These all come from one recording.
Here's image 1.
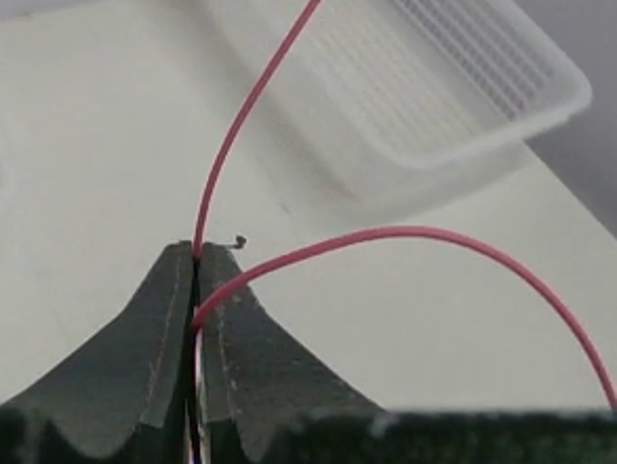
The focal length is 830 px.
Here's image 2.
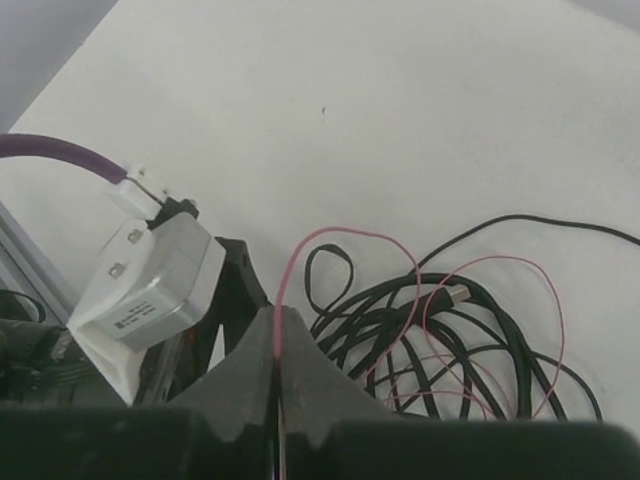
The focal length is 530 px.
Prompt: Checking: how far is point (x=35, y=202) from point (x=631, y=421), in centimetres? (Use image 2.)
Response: Around 54.2 centimeters.

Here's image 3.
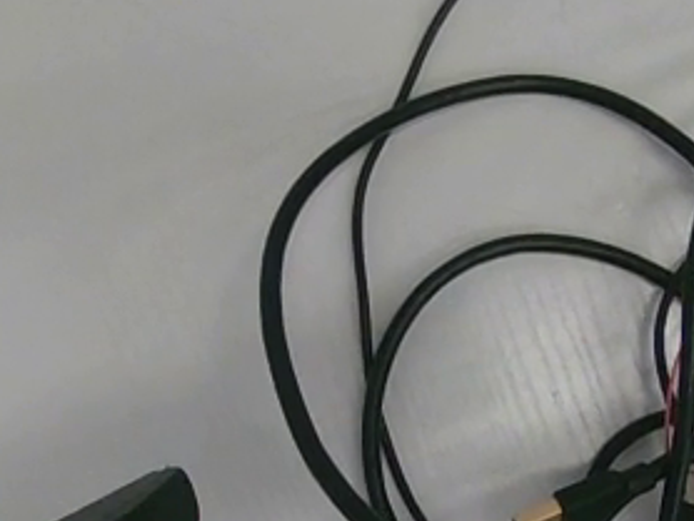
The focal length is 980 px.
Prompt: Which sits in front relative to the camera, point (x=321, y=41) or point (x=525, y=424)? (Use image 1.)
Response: Point (x=525, y=424), I think.

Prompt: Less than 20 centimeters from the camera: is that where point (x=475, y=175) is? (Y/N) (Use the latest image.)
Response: N

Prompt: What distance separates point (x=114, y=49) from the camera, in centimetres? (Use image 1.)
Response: That's 75.1 centimeters.

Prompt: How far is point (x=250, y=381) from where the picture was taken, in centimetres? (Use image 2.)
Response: Roughly 9.0 centimeters.

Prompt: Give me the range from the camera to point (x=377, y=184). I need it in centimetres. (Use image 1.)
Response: Estimated at 69.7 centimeters.

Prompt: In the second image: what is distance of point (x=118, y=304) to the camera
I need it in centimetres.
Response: It's roughly 16.6 centimeters from the lens.

